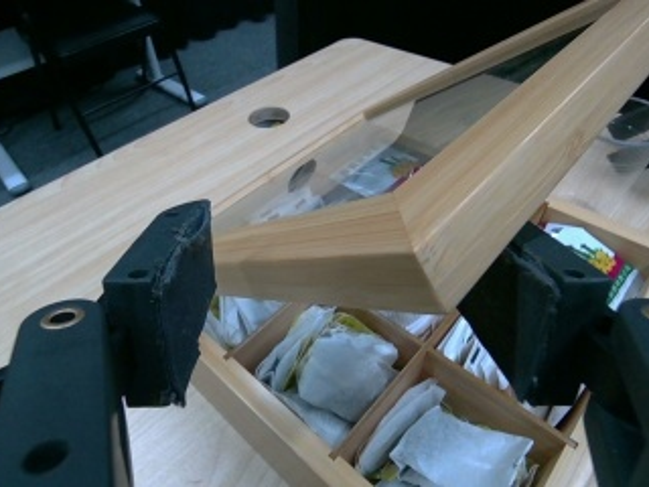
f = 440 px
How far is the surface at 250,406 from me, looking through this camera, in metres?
About 0.197 m.
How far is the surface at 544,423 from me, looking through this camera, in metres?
About 0.190 m.
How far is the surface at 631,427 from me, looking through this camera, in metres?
About 0.068 m.
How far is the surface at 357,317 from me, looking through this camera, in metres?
About 0.238 m.
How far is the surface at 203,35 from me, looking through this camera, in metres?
About 2.489 m.
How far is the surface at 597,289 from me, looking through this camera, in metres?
About 0.075 m.
